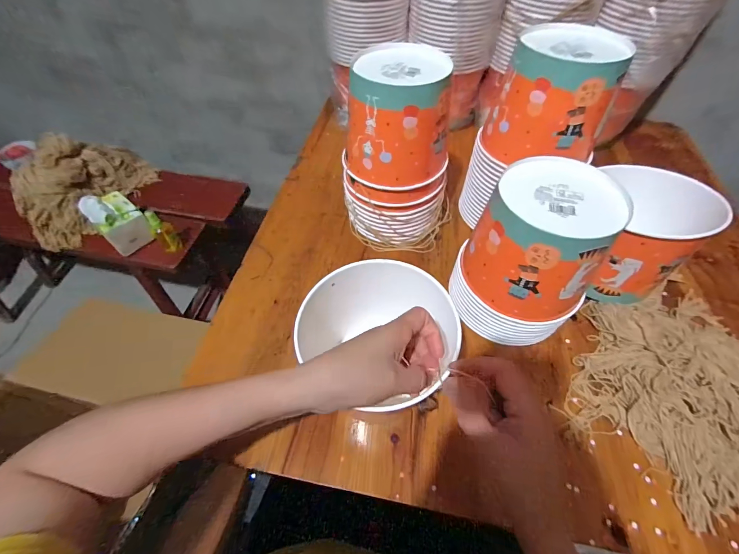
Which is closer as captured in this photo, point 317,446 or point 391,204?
point 317,446

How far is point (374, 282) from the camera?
387 millimetres

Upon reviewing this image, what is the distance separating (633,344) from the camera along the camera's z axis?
42.6cm

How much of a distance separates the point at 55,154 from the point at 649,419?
1.326m

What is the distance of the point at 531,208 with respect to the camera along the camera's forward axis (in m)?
0.345

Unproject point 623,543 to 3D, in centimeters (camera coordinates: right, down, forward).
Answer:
(25.8, 27.0, 33.5)

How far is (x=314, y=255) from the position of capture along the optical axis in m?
0.573

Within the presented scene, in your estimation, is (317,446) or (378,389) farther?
(317,446)

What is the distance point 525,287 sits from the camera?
1.217 feet

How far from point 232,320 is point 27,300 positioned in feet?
4.580

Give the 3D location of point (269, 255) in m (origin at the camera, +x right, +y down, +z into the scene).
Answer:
(-0.172, -0.037, 0.569)

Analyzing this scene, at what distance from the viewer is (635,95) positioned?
635mm

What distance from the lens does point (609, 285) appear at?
17.81 inches

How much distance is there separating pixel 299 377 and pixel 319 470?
0.578ft

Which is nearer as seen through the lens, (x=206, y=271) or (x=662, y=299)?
(x=662, y=299)

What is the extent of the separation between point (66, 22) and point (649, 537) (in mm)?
1520

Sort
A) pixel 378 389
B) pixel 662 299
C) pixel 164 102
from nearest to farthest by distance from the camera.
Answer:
pixel 378 389, pixel 662 299, pixel 164 102

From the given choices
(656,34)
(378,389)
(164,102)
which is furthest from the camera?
(164,102)

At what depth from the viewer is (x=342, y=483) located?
1.219 feet

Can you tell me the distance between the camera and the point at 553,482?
0.368 meters

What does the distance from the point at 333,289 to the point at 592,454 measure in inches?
13.92

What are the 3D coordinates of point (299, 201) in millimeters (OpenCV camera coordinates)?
(-140, -151, 662)

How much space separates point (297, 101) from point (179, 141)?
1.645ft
